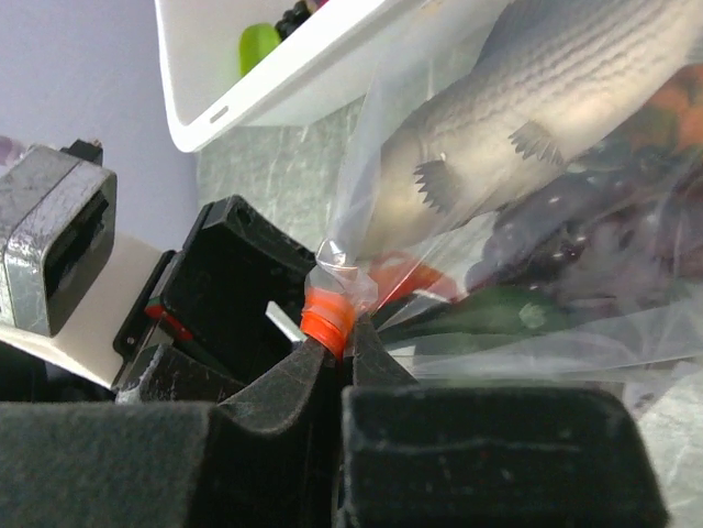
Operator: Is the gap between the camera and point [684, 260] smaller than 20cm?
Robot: Nope.
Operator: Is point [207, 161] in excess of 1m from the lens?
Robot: Nope.
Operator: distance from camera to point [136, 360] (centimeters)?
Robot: Around 16.4cm.
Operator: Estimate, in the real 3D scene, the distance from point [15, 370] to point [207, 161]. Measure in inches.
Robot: Around 23.7in.
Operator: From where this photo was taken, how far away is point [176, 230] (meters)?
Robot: Around 0.795m.
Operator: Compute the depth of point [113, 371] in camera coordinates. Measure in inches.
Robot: Around 6.4in.
